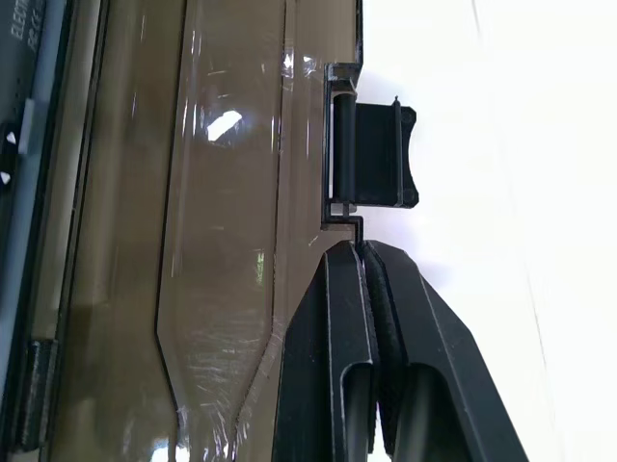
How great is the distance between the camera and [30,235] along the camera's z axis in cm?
11.0

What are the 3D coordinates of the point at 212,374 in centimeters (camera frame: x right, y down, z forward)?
(-2.6, 4.2, 11.0)

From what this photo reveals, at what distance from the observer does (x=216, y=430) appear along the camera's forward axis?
107 mm

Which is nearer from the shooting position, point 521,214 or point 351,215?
point 351,215

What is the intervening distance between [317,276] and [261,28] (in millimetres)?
102

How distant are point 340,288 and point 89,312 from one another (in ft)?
0.270

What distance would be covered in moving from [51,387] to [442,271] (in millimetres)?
181

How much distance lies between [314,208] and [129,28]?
90 millimetres

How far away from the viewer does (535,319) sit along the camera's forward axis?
241 millimetres

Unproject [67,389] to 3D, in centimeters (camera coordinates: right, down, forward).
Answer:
(-6.7, 4.6, 10.8)

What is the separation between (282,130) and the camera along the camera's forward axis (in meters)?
0.130

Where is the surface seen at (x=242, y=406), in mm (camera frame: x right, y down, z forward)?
(-18, 51, 109)

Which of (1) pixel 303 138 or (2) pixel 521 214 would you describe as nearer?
(1) pixel 303 138

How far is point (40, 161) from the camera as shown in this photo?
0.114 meters

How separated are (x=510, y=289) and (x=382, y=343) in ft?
0.675

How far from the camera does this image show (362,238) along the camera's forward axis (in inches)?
4.18

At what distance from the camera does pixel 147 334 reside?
0.366 feet

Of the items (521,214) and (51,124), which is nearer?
(51,124)

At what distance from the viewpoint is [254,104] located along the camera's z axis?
0.428 feet

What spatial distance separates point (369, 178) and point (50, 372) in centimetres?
10.7

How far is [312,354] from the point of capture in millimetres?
62
